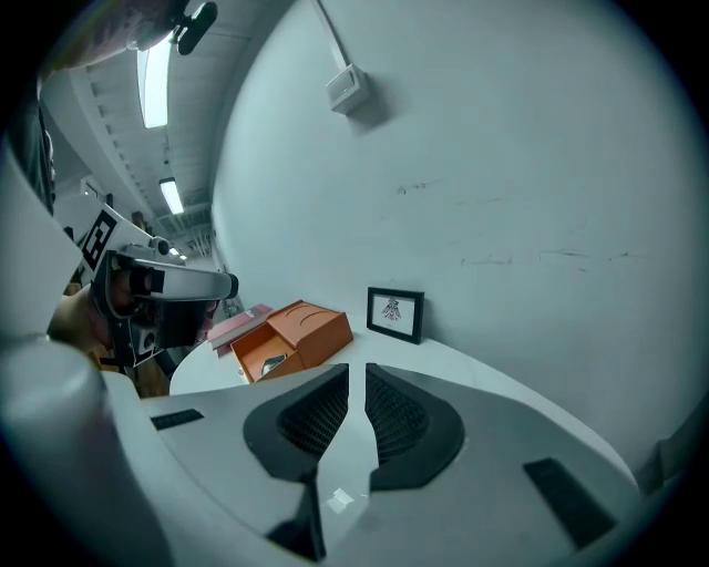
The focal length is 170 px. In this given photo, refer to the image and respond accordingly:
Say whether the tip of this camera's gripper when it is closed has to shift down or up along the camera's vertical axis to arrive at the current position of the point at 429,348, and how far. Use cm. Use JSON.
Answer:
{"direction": "down", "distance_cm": 8.5}

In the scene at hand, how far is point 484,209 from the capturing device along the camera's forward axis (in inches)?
8.56

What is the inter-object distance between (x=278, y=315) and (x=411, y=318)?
0.404m

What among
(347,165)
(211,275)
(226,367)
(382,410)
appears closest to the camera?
(382,410)

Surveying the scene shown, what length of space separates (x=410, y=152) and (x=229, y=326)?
730 millimetres

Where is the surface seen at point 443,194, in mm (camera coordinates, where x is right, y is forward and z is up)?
(155, 252, 155)

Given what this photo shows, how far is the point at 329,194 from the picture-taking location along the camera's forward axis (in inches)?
16.88

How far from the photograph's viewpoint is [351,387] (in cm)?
28.1

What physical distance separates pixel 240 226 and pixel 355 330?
1.309 meters

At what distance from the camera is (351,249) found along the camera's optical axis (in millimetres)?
448

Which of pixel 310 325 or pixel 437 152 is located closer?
pixel 437 152

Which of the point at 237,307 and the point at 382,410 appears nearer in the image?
the point at 382,410

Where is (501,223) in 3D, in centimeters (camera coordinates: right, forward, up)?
(23.2, 20.7, 9.5)

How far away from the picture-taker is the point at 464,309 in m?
0.296

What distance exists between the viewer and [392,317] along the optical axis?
15.46 inches

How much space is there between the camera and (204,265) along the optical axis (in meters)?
3.848

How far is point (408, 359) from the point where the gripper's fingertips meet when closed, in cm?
25.6

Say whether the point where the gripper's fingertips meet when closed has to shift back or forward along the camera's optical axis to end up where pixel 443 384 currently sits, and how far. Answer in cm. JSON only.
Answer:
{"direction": "back", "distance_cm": 3.3}

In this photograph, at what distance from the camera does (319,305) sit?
0.680 meters

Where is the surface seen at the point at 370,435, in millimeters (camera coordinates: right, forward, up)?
(22, 188, -217)

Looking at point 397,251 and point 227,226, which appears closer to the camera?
point 397,251

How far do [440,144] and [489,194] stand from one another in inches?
4.63

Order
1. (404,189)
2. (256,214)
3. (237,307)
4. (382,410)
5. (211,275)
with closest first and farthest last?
(382,410) < (211,275) < (404,189) < (256,214) < (237,307)

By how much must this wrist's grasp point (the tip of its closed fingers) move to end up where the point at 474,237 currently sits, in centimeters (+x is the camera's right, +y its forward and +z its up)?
(21.1, 13.8, 13.0)

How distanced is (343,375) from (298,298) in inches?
29.94

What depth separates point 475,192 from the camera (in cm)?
21.6

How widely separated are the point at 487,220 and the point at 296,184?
56.0 cm
